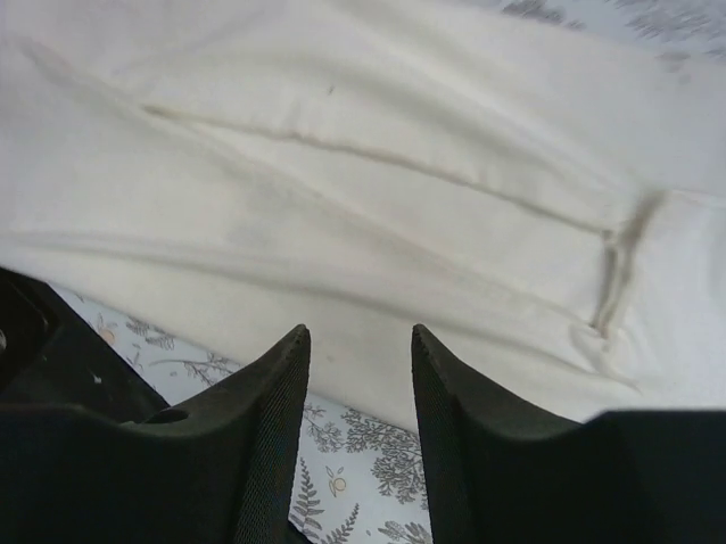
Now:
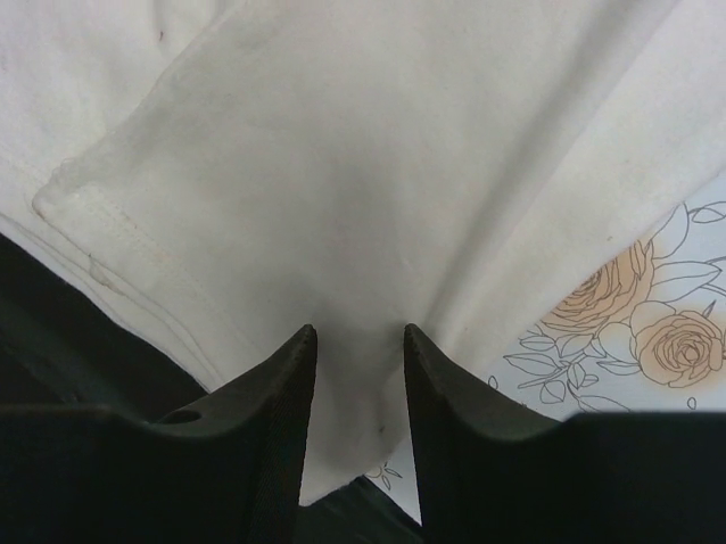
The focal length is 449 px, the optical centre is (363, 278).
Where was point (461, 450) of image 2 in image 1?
on the gripper
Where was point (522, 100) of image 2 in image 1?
hidden
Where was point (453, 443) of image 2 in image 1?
on the gripper
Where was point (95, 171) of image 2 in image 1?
hidden
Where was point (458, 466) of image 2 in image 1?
on the gripper
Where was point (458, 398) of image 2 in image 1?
on the gripper
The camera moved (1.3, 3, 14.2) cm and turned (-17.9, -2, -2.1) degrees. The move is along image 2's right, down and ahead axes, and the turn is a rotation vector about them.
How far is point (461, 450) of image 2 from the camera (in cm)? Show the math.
Same point in image 1: it moves with the camera, so can't triangulate
Depth ≈ 6.0 cm
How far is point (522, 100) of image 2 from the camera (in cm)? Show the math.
Same point in image 1: hidden, so can't triangulate
Depth ≈ 13.4 cm
